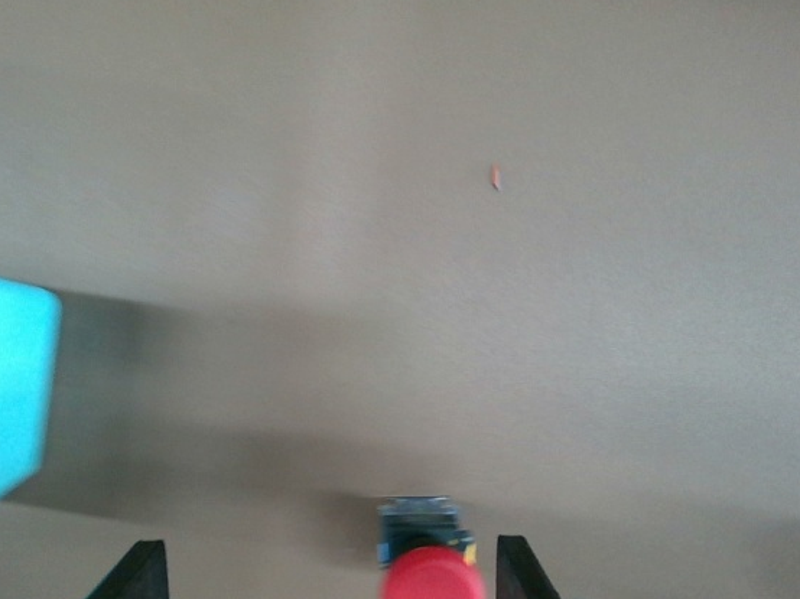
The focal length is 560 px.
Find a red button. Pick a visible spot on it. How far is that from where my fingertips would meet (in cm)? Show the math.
Where the fingertips would meet: at (334, 551), depth ≈ 16.4 cm
Red button: at (431, 592), depth ≈ 20.4 cm
Ahead = object depth - fingertip depth = 20.4 - 16.4 = 4.0 cm
Right of the fingertips ≈ 3.3 cm
Down from the fingertips ≈ 3.0 cm
Straight-line distance = sqrt(ahead^2 + right^2 + down^2) = sqrt(4.0^2 + 3.3^2 + 3.0^2) = 6.0 cm
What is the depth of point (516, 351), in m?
0.282
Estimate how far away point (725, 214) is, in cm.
27.8
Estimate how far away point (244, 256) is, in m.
0.279
